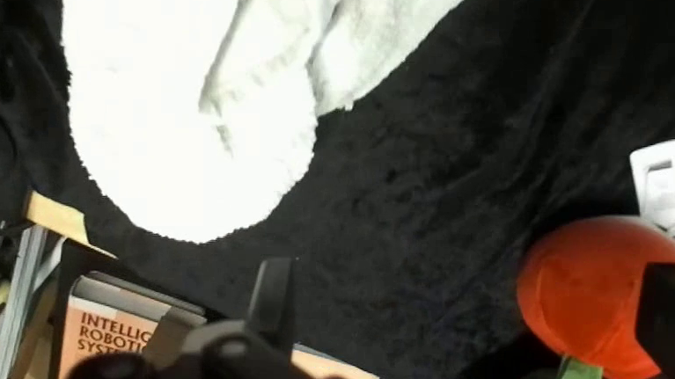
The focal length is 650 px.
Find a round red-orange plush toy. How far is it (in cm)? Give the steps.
Location: (584, 264)
Opposite edges: (570, 355), (643, 222)
Size in the image = √((643 − 570)² + (355 − 222)²) = 152 px
Physical size ≈ 6.8 cm
Depth = focal length × physical size ÷ size in the image = 650 × 6.8 ÷ 152 = 29.1 cm
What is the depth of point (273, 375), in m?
0.11
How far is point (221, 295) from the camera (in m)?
0.39
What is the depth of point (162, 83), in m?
0.23
